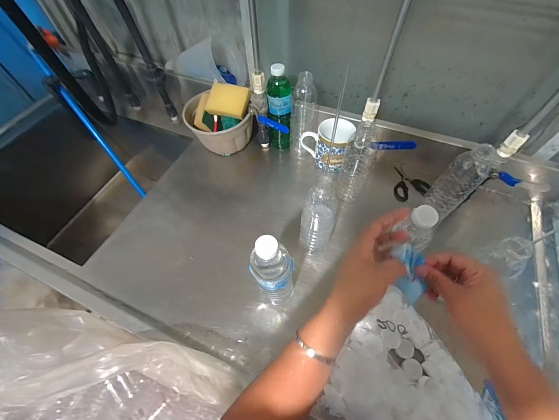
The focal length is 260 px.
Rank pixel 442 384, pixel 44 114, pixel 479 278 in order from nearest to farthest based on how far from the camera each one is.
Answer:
pixel 479 278
pixel 442 384
pixel 44 114

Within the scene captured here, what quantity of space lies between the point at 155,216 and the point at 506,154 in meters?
0.723

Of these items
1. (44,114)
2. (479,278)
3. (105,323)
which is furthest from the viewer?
(44,114)

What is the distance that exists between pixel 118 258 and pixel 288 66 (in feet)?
2.048

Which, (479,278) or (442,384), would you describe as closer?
(479,278)

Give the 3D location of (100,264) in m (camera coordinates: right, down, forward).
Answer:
(-0.369, 0.112, 0.539)

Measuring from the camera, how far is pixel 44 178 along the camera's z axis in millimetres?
880

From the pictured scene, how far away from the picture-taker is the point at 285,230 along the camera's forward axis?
0.594 m

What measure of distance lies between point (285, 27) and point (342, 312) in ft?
2.159

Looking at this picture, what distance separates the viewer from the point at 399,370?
1.383ft

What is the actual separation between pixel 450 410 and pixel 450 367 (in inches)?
2.43

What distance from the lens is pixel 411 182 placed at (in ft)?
2.119

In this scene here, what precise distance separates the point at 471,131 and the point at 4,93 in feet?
5.128

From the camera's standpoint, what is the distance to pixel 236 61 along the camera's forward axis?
0.801 m

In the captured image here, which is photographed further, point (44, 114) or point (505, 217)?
point (44, 114)

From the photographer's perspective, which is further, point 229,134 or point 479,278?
point 229,134

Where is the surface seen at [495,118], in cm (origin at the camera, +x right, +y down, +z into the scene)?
(48.7, -20.6, 59.0)

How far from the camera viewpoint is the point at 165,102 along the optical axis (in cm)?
76.2

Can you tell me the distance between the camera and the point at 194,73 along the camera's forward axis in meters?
0.747

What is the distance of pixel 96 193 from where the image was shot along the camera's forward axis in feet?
3.472

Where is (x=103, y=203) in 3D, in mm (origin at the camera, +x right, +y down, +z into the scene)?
(-706, -27, 1052)

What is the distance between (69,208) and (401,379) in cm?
120.5

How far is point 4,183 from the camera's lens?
2.437 feet
